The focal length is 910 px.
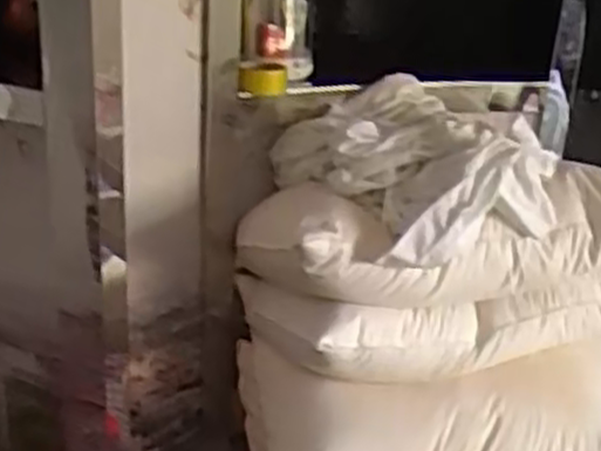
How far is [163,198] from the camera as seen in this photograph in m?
1.633

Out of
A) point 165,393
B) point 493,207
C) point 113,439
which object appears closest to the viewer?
point 493,207

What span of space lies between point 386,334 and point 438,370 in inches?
6.94

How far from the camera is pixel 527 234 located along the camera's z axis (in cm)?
166.0

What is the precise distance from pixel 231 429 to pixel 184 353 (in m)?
0.216

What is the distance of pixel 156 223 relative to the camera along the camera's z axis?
5.429 ft

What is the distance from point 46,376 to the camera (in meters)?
1.754

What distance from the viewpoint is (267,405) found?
1.720m

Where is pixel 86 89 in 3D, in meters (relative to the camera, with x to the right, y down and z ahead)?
(-0.353, -0.224, 1.587)

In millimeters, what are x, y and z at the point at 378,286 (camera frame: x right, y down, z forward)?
(133, 103, 1537)

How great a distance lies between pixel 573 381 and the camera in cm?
172.2

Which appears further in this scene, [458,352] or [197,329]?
[197,329]

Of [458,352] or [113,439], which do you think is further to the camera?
[113,439]

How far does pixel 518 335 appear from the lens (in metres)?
1.755

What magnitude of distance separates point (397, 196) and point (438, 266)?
0.159 meters

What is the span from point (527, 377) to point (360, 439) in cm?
35.8

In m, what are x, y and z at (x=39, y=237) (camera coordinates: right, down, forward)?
(-0.451, 0.022, 1.653)

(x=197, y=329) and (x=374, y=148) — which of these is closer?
(x=374, y=148)

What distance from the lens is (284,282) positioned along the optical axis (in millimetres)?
1675

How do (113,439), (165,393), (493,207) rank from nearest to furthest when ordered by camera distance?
(493,207) → (165,393) → (113,439)

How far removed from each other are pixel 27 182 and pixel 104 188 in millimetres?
269

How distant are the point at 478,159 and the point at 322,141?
0.319 meters

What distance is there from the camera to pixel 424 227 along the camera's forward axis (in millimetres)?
1484
